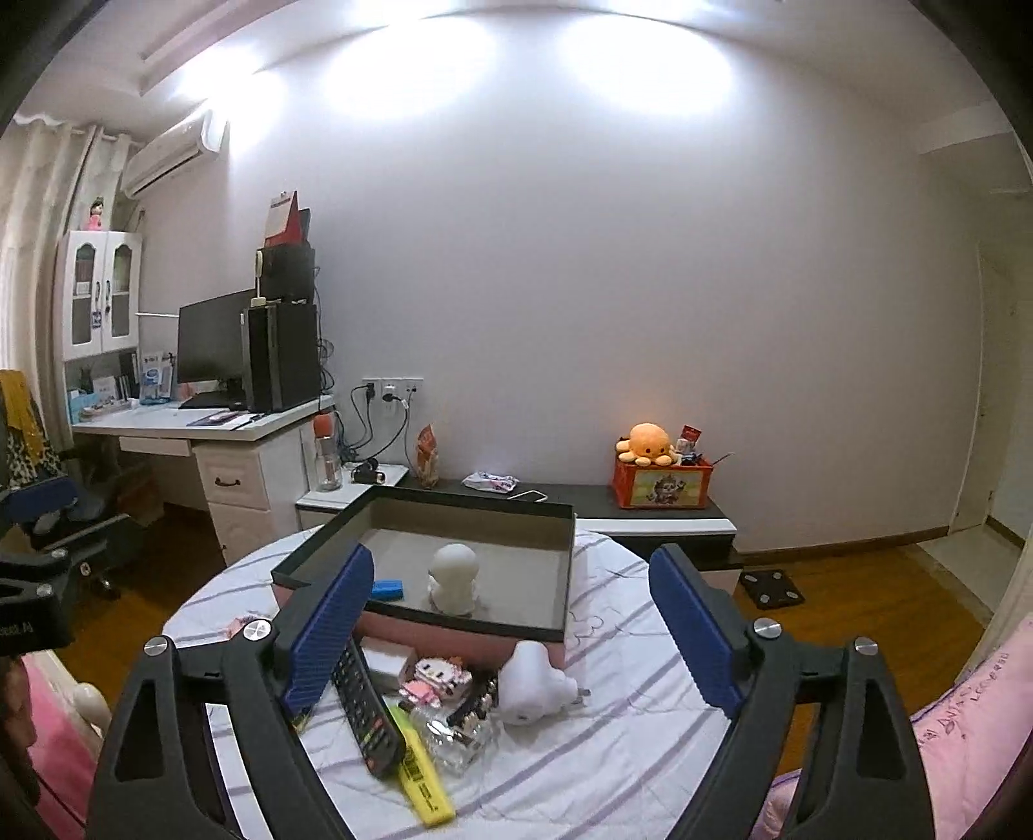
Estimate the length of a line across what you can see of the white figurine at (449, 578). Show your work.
True span ≈ 4.2 cm
Endpoints: (429, 576), (474, 581)
Span in the image = √((474 − 429)² + (581 − 576)²) = 45 px
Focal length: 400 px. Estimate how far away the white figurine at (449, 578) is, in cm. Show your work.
Depth = focal length × true span ÷ span in the image = 400 × 4.2 ÷ 45 = 37.3 cm
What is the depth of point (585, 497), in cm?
135.5
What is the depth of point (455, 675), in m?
0.262
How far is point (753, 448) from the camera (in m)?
1.394
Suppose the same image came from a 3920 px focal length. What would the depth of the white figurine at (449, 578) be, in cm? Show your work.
Depth = focal length × true span ÷ span in the image = 3920 × 4.2 ÷ 45 = 365.9 cm
